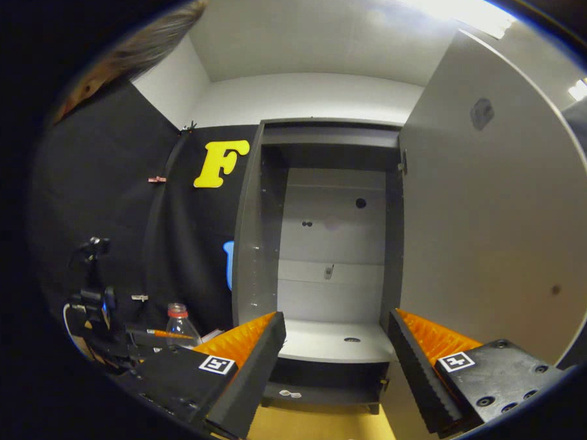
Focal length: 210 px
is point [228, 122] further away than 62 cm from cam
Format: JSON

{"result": true}

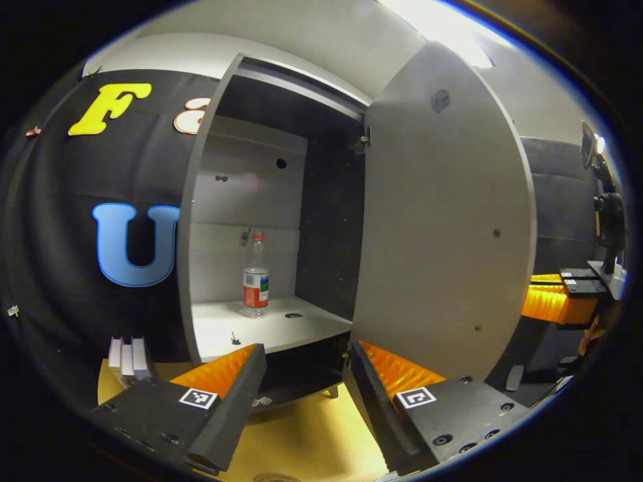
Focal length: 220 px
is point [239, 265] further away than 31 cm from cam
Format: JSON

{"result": true}

